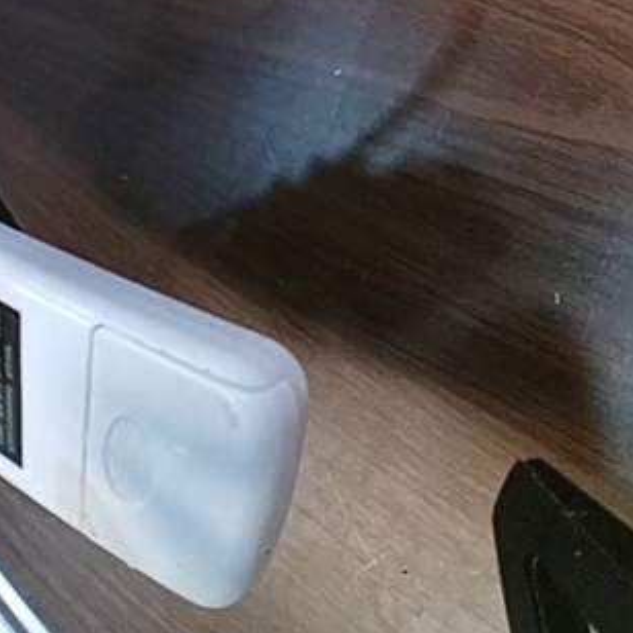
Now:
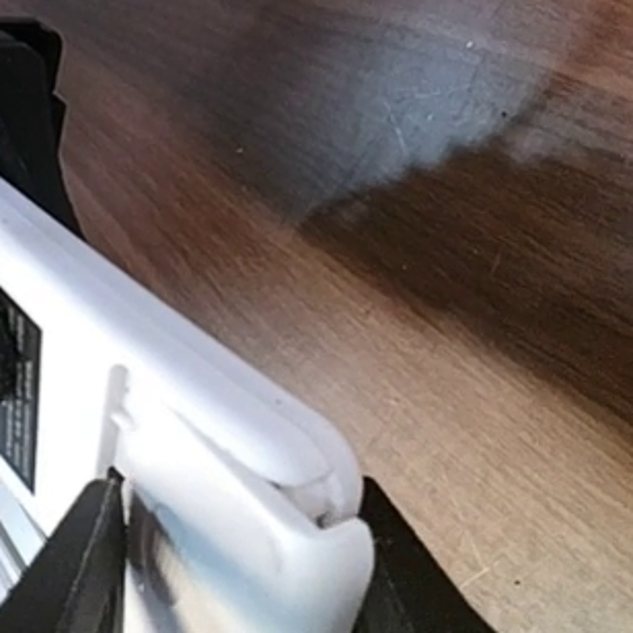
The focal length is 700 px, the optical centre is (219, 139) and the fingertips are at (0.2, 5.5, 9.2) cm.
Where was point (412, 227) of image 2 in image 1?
[284, 244]
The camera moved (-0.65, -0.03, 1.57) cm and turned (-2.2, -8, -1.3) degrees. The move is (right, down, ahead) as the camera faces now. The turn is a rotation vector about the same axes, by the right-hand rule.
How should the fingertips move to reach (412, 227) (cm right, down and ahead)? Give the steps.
Same point in image 1: (284, 244)
Lens distortion: too large to triangulate
Estimated depth ≈ 21.2 cm
Right of the camera ≈ 6.0 cm
Down from the camera ≈ 2.7 cm
Offset = (right, down, depth) − fingertips = (6.0, 2.7, 21.2) − (0.2, 5.5, 9.2) = (5.8, -2.8, 12.0) cm
Between the fingers? no
